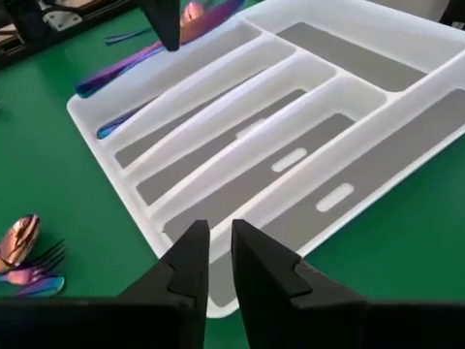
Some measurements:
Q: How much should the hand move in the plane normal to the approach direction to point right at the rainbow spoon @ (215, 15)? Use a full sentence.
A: The sideways and vertical offset from the gripper's axis to the rainbow spoon @ (215, 15) is 2.3 cm to the right and 11.2 cm up.
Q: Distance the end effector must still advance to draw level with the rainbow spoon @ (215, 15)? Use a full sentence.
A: The approach depth from the fingertips to the rainbow spoon @ (215, 15) is about 39.0 cm.
